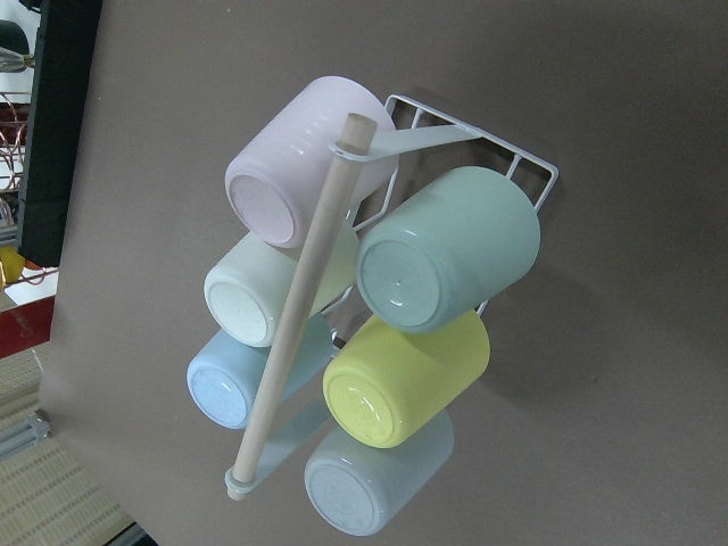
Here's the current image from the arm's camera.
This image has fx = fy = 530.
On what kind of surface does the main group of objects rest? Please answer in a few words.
A plain grey-brown surface

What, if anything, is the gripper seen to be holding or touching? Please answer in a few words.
Nothing; no gripper is visible

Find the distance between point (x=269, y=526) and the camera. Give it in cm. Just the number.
60.9

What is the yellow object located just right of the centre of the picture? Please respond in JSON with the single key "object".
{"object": "cup"}

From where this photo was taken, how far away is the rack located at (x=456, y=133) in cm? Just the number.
33.1

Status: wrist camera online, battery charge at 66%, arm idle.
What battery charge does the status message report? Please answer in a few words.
66%

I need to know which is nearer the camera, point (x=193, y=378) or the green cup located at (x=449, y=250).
green cup located at (x=449, y=250)

